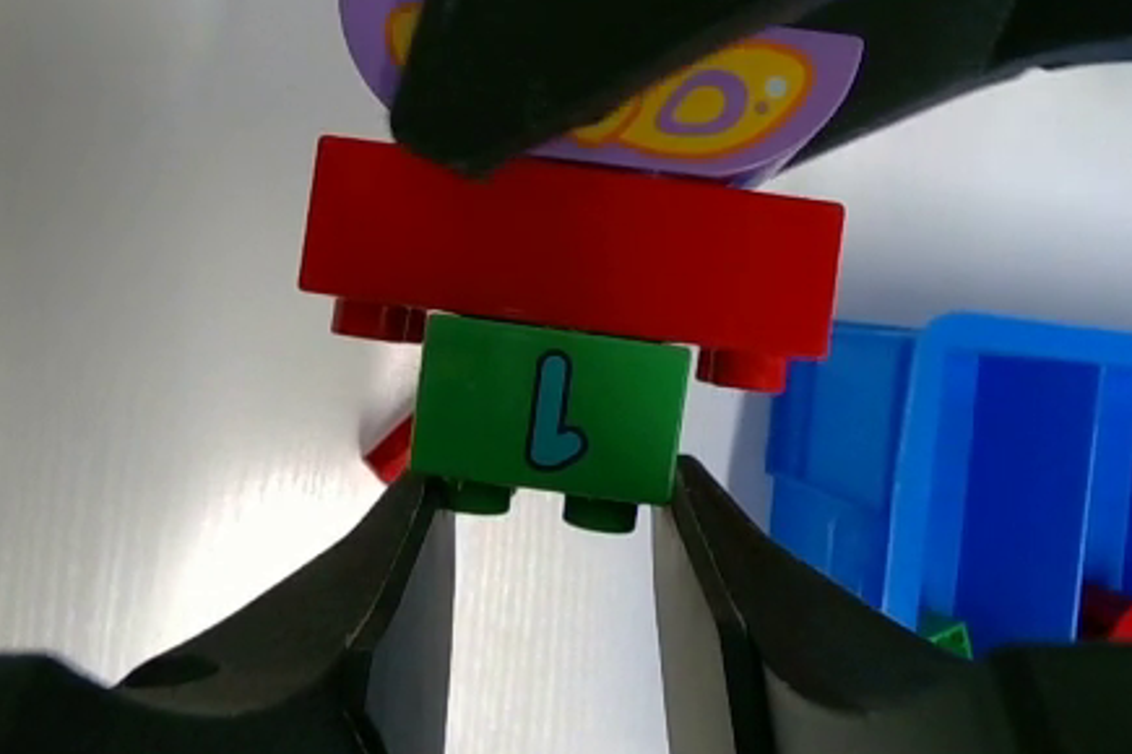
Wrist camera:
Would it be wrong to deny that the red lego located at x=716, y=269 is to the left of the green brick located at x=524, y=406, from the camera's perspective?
no
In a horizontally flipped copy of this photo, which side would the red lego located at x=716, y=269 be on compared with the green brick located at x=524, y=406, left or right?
left
